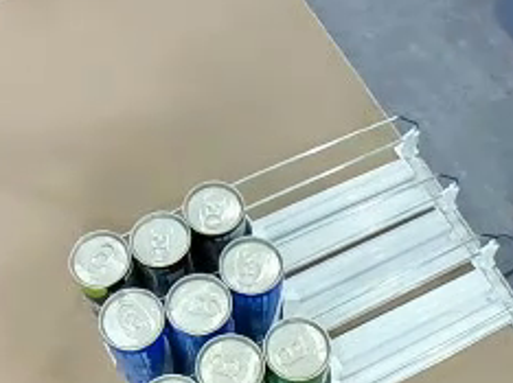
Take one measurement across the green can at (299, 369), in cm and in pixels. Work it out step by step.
Actual span ~ 4.8 cm
Opposite edges: (266, 369), (329, 369)
Span in the image = 329 - 266 = 63 px
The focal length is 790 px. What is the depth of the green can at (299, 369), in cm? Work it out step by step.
Depth = focal length * actual span / span in the image = 790 * 4.8 / 63 = 60.2 cm
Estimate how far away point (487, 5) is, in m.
2.135
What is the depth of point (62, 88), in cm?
83.8
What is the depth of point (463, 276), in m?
0.784
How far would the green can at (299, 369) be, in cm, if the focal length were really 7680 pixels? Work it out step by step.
Depth = focal length * actual span / span in the image = 7680 * 4.8 / 63 = 585.1 cm
